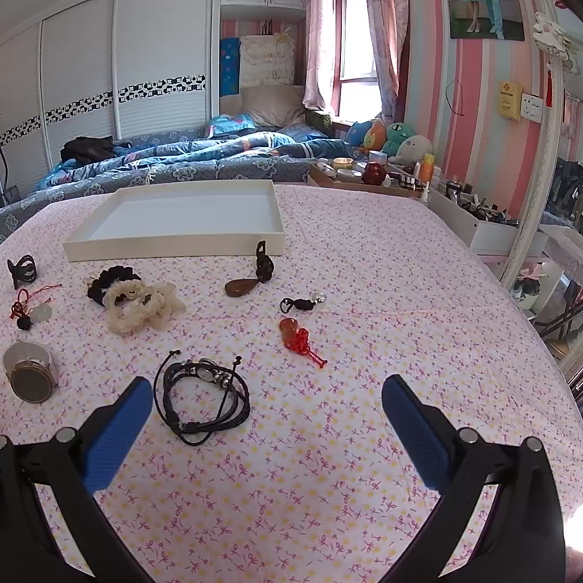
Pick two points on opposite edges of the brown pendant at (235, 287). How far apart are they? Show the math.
True size ≈ 3.3 cm
Edges: (224, 288), (254, 287)
Size in the image = √((254 - 224)² + (288 - 287)²) = 30 px
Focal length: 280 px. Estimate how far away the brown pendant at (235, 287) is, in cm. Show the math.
Depth = focal length × true size / size in the image = 280 × 3.3 / 30 = 30.8 cm
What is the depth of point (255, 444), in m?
0.18
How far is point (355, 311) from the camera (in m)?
0.29
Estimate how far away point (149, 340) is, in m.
0.25
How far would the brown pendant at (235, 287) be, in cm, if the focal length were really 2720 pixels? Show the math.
Depth = focal length × true size / size in the image = 2720 × 3.3 / 30 = 299.2 cm
